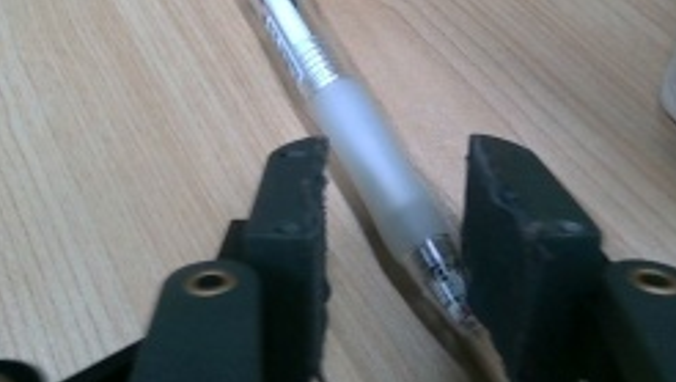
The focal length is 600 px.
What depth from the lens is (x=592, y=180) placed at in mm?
115

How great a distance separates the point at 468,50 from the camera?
5.26 inches

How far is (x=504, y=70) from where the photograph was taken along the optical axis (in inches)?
5.12

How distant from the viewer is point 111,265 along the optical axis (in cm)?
11.8

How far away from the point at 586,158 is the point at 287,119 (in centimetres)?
6.2

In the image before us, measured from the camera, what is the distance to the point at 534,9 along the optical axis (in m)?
0.137

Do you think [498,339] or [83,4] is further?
[83,4]

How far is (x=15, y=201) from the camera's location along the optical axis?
127 millimetres

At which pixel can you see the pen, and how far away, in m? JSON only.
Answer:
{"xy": [317, 75], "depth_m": 0.119}

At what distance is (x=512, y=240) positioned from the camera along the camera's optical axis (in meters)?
0.073

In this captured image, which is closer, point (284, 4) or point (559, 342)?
point (559, 342)

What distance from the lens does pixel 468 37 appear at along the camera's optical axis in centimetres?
13.6

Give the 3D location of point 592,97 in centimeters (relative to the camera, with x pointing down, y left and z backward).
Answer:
(-2.0, -5.4, -12.4)

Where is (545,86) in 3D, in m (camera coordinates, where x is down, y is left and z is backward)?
(-0.023, -0.045, -0.127)

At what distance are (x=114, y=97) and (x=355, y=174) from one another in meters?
0.069

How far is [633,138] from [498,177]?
0.179ft

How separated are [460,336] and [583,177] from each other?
4.1 cm
